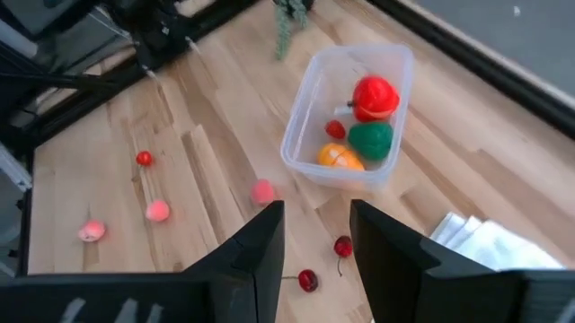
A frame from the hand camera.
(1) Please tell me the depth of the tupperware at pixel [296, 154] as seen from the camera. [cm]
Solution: 34cm, roughly.
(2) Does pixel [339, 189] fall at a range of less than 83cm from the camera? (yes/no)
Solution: yes
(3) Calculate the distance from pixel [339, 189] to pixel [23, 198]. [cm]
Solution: About 61cm, straight-line.
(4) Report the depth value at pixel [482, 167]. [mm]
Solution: Estimated at 328mm.
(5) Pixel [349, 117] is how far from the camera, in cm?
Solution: Approximately 41cm.
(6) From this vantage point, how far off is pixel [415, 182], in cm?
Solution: That's 34cm.
